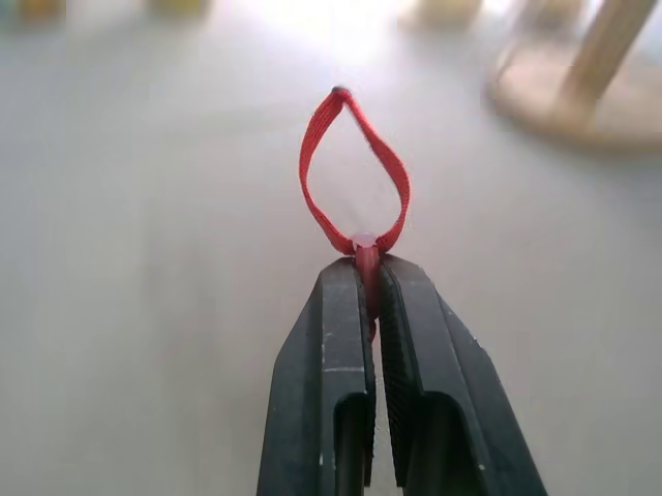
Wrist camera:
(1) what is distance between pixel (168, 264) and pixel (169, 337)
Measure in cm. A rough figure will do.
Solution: around 4 cm
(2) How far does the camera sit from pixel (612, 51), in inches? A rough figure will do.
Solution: around 10 in
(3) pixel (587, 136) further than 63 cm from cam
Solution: no
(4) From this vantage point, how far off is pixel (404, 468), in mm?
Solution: around 66 mm
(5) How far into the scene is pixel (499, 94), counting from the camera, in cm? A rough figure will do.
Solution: around 30 cm
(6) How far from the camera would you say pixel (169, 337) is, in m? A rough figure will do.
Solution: around 0.15 m
